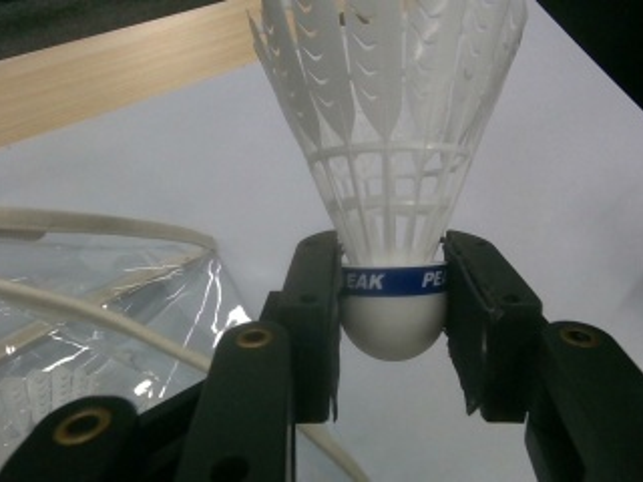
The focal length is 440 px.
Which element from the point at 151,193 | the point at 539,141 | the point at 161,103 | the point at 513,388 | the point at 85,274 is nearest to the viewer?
the point at 513,388

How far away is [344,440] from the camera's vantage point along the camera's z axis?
11.95 inches

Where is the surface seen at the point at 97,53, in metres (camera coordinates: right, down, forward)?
(-0.200, -0.168, 0.402)

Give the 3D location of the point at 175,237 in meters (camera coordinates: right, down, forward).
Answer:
(-0.090, -0.002, 0.277)

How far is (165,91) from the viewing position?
38.8 cm

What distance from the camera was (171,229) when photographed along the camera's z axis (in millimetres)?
274

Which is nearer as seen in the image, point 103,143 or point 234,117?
point 103,143

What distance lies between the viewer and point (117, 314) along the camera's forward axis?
29.9 cm

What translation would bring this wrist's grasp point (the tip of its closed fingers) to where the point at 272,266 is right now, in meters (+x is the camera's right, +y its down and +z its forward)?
(-0.055, 0.012, 0.229)

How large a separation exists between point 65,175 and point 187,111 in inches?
4.22

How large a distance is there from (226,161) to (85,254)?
0.126 metres

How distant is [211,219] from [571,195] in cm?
35.0

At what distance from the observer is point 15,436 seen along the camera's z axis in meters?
0.271

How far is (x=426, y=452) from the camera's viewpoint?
1.015ft

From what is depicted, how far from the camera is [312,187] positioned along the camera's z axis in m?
0.373

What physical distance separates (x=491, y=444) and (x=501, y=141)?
0.288 meters

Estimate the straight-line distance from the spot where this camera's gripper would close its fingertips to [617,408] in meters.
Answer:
0.065

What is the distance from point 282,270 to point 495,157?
0.245 m

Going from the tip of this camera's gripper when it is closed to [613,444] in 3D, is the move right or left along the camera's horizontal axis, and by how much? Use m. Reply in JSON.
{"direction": "right", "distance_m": 0.016}

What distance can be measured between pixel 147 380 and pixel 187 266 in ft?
0.269

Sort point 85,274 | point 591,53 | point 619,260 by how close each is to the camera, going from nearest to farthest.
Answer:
point 85,274 → point 619,260 → point 591,53

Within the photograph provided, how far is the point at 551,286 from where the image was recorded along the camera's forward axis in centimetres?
38.2

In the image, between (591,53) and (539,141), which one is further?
(591,53)

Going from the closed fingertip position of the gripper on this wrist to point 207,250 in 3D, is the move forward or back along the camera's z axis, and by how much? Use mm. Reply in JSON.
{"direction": "forward", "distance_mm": 221}

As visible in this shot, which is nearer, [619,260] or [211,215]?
[211,215]

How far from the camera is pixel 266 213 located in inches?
14.06

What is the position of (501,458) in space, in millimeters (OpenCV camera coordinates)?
(135, 164, 317)
